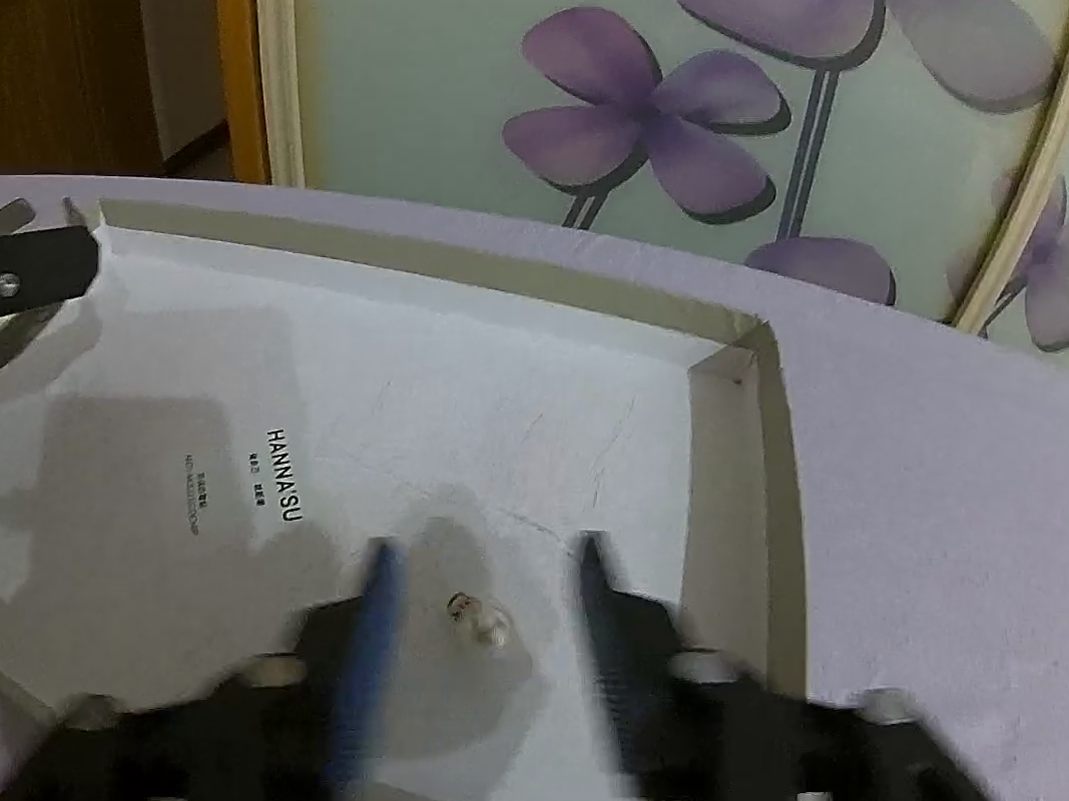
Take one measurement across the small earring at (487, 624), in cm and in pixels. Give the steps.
Real size ≈ 1.7 cm
Edges: (447, 612), (512, 632)
Apparent size = √((512 - 447)² + (632 - 612)²) = 68 px
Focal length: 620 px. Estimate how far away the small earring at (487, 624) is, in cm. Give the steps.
Distance from the camera = focal length × real size / apparent size = 620 × 1.7 / 68 = 15.5 cm
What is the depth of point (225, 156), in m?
2.09
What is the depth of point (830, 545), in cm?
16.8
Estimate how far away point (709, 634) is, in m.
0.14
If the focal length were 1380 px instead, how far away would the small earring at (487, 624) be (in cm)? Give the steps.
Distance from the camera = focal length × real size / apparent size = 1380 × 1.7 / 68 = 34.5 cm
